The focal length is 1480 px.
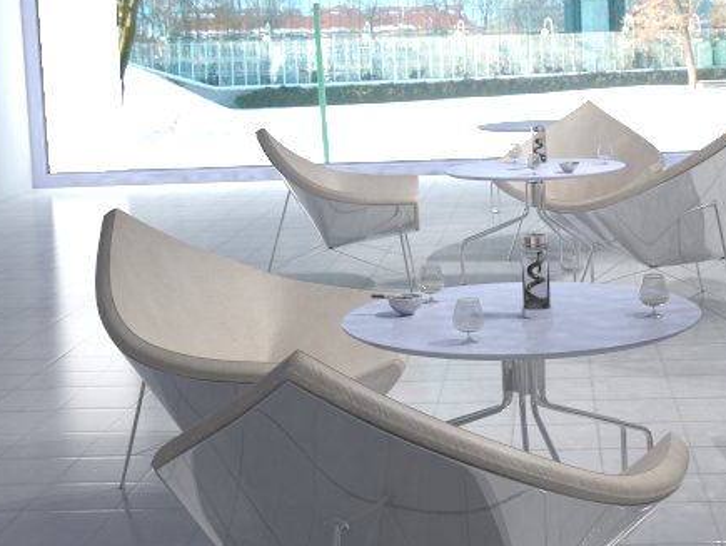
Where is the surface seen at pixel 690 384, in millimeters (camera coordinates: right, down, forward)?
(1068, 364, 4819)

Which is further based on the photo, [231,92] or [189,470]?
[231,92]

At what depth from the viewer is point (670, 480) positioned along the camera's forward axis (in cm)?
238

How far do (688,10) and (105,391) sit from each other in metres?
8.97

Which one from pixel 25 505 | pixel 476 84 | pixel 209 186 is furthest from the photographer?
pixel 476 84

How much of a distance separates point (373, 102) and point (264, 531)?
1114 cm

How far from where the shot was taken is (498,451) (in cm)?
215

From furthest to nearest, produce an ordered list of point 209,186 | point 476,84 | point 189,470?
point 476,84 > point 209,186 > point 189,470

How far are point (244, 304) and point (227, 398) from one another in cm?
70

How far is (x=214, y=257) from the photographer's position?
162 inches

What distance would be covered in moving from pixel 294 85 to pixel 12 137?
279 centimetres

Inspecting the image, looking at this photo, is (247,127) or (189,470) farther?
(247,127)

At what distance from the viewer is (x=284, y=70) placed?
13.4m

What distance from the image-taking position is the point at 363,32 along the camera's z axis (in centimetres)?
1322

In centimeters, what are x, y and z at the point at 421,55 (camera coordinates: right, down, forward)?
(52, -195, 1319)

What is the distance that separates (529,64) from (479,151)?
35.4 inches

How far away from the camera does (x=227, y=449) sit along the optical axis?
88.3 inches

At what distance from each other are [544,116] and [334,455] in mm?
11243

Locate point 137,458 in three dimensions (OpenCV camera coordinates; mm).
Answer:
(-645, 529, 4334)

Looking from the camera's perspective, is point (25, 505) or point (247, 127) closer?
point (25, 505)

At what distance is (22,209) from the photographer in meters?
10.7

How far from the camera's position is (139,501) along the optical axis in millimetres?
3940

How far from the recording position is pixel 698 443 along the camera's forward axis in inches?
164
